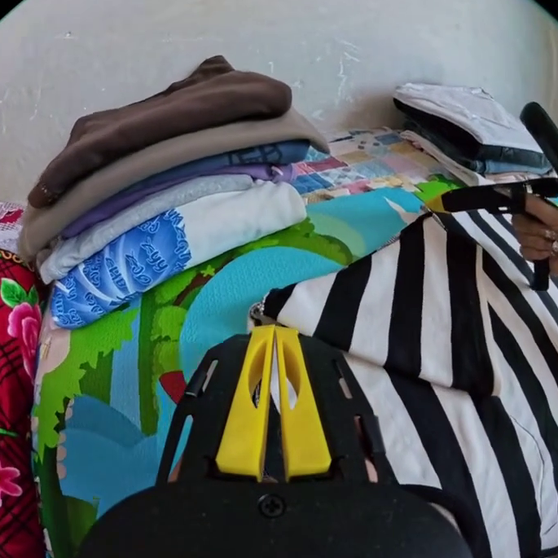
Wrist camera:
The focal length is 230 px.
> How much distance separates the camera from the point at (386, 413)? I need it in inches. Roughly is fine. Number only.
7
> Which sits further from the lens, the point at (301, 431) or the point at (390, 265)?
point at (390, 265)
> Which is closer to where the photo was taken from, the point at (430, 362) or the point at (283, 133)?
point at (430, 362)
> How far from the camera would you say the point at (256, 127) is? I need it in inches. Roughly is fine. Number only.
10
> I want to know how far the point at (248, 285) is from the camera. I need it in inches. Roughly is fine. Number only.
11
